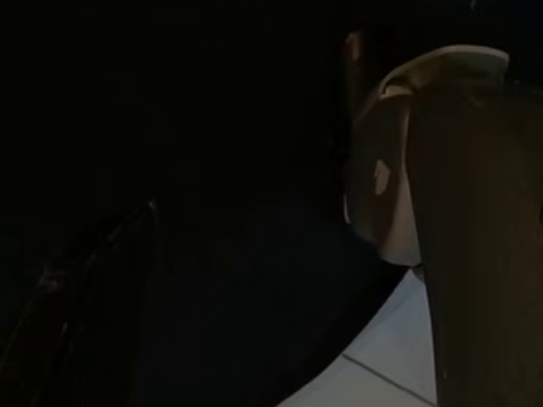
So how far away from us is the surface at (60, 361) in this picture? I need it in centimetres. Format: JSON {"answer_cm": 7.7}
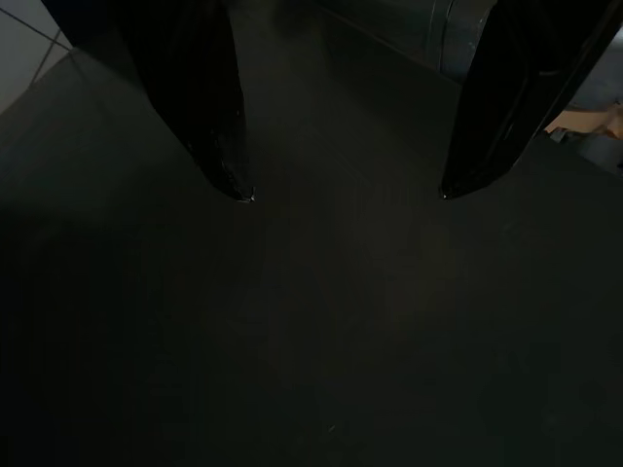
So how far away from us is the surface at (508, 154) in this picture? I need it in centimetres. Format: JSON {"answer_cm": 8.2}
